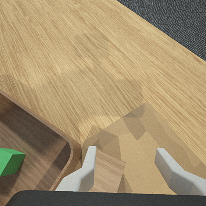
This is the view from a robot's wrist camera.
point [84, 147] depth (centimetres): 24.2
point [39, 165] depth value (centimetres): 22.6
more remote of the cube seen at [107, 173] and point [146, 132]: point [146, 132]
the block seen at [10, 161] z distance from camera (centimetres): 20.1
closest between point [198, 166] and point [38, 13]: point [198, 166]
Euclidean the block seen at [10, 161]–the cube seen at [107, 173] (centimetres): 18.0
